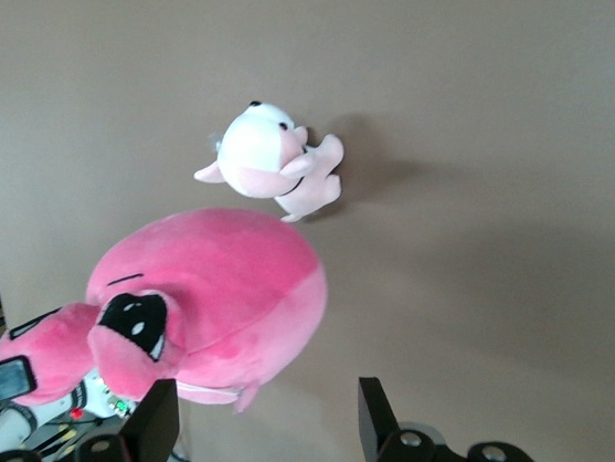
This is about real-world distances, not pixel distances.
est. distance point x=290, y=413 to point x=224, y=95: 57.5 cm
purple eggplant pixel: not in frame
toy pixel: x=226, y=292
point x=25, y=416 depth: 87.4 cm
